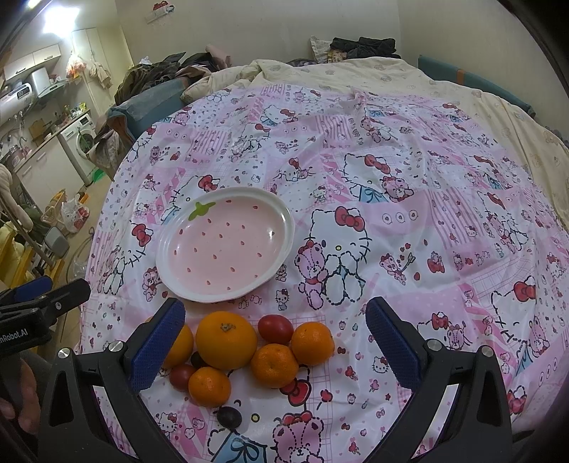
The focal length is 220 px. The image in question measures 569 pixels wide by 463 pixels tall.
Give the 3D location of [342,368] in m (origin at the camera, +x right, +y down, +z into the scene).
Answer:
(0.062, 0.123, 0.174)

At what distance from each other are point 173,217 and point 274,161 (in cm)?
21.6

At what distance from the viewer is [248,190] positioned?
34.4cm

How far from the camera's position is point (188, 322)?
234 millimetres

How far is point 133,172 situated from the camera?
0.43 m

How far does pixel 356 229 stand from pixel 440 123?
1.702ft

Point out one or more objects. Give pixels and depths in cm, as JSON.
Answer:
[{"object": "red tomato", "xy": [275, 329], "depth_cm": 20.2}, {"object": "pink strawberry plate", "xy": [166, 265], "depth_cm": 27.2}, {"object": "cartoon-cat sheet", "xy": [408, 199], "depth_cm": 28.8}, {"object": "dark little fruit", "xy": [229, 416], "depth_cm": 14.8}]

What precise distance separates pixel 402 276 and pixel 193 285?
0.850 ft

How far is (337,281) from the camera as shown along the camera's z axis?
0.24m

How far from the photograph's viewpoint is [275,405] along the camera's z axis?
0.16 meters

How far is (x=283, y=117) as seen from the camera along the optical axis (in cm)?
54.5

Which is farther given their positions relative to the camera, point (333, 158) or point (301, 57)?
point (301, 57)

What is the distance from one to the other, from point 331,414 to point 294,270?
16.5 centimetres

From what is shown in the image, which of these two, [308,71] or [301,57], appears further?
[301,57]

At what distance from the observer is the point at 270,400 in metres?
0.17

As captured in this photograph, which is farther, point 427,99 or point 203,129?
point 427,99

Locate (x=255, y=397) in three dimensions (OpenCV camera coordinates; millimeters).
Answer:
(-19, 154, 170)

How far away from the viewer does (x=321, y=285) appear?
240mm
